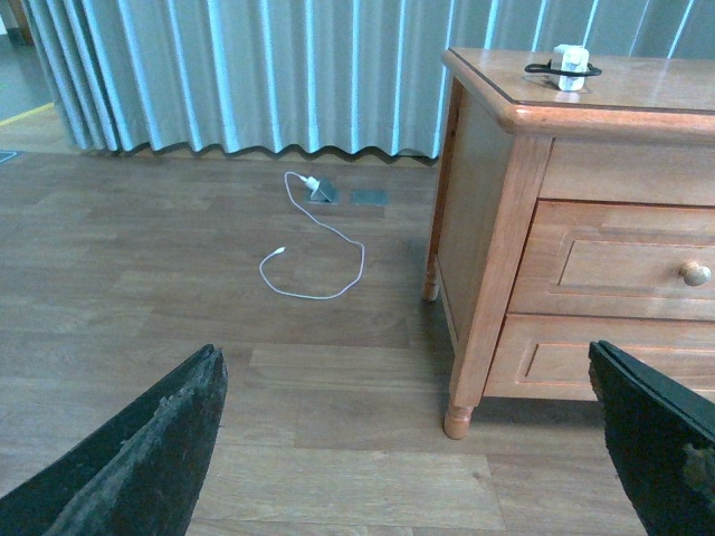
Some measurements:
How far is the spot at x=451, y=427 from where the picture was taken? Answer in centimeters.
Looks like 68.2 centimeters.
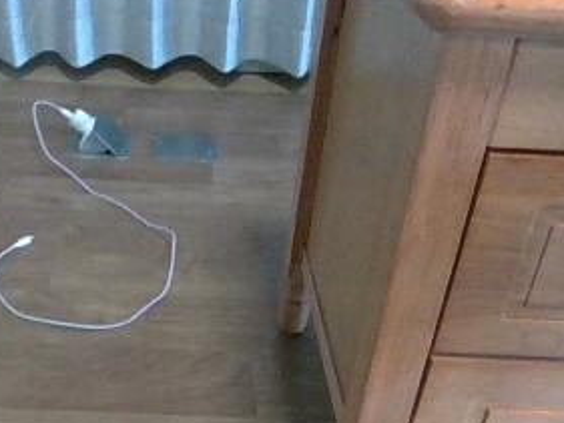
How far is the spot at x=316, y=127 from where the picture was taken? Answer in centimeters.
Looks like 85.0 centimeters.
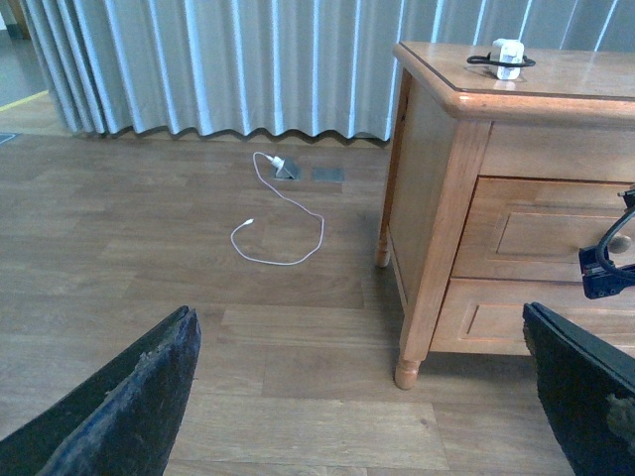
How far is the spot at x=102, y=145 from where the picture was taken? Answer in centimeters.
Looks like 166.3 centimeters.
